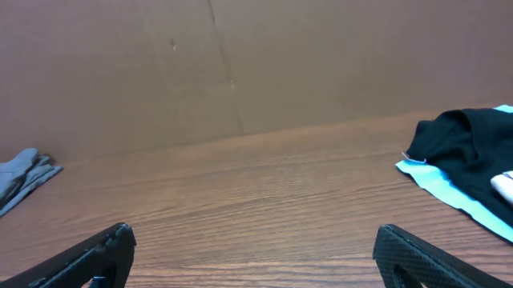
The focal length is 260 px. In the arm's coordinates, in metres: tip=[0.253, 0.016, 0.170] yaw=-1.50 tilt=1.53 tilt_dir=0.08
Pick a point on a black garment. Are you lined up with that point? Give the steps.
Black garment: pixel (462, 141)
Going straight down, the gripper lands: below the picture
Error right in the picture ~ 0.272 m
Error up in the picture ~ 0.262 m
Picture right, in the arm's axes = (cos(yaw), sin(yaw)) = (cos(-1.50), sin(-1.50)) = (0.071, -0.997)
Picture up, in the arm's axes = (-sin(yaw), cos(yaw)) = (0.997, 0.071)
Move = error right * picture right + error up * picture up = 0.272 * (0.071, -0.997) + 0.262 * (0.997, 0.071) = (0.281, -0.253) m
Target = tip + move = (0.253, 0.016) + (0.281, -0.253) = (0.534, -0.237) m
Length of the move = sqrt(0.281**2 + (-0.253)**2) = 0.378 m
Lined up (within 0.02 m)? 0.378 >= 0.02, so no
